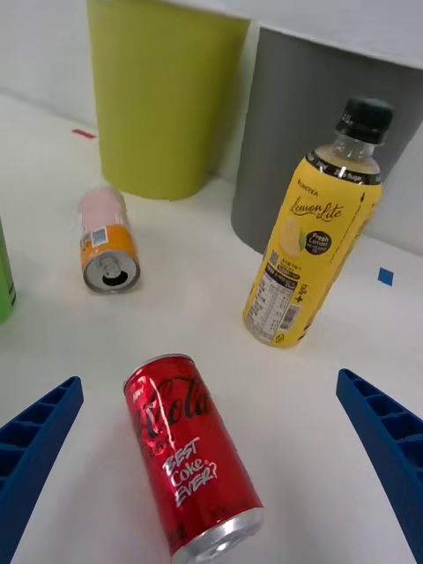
Based on this photo, what's the distance between the red can located at (191, 451) and the yellow-orange bottle located at (312, 241)?
[a] 76 mm
[b] 161 mm
[c] 338 mm
Answer: b
Guess the length of the yellow-orange bottle.
[a] 46 mm
[b] 206 mm
[c] 435 mm
[d] 98 mm
Answer: b
How wide do my fingers need to spread to hold the yellow-orange bottle?
[a] 118 mm
[b] 59 mm
Answer: b
Depth of the red can from the viewer?
[a] 65 mm
[b] 38 mm
[c] 182 mm
[d] 108 mm
Answer: c
Could you tell me how far apart the gray bin located at (308, 132) and the light green bin located at (158, 92) really are?
[a] 414 mm
[b] 894 mm
[c] 192 mm
Answer: c
Need the closer of the yellow-orange bottle and the light green bin located at (158, 92) to the camera.
[a] the yellow-orange bottle
[b] the light green bin
Answer: a
